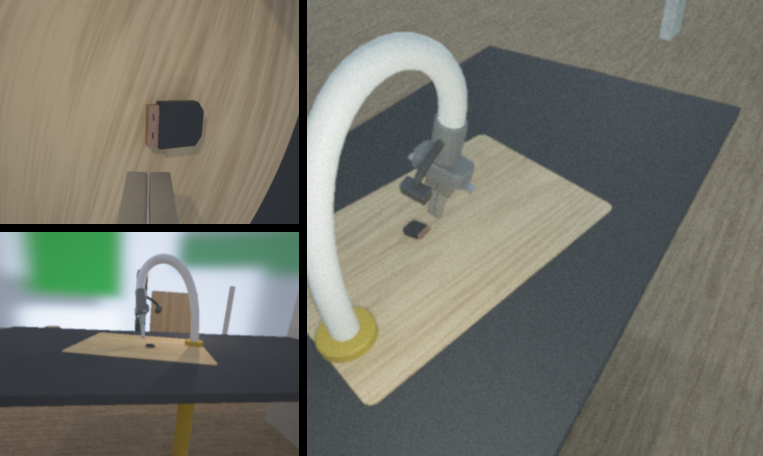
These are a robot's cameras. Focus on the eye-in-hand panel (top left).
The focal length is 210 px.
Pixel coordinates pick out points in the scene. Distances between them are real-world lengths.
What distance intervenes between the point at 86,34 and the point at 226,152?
0.520ft

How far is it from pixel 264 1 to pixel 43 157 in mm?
244

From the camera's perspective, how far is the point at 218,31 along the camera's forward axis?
0.528ft

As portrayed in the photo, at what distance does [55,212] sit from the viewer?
0.151 m

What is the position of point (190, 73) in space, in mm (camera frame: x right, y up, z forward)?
(32, 30, 161)

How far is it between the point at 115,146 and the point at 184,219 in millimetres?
110

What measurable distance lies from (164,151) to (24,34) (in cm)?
13.8

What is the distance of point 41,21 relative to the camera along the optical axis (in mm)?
121

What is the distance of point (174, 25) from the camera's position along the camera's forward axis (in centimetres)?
14.9

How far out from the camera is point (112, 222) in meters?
0.169

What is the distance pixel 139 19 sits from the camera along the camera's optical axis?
0.463 feet

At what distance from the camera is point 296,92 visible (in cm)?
20.6

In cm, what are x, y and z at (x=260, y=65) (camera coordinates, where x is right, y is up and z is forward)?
(10.7, 4.5, 18.1)

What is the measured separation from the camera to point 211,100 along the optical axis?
0.563 ft

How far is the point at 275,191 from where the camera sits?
237mm

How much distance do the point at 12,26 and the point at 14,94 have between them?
4.8 cm

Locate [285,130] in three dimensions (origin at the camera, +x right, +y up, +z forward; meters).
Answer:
(0.161, -0.021, 0.212)
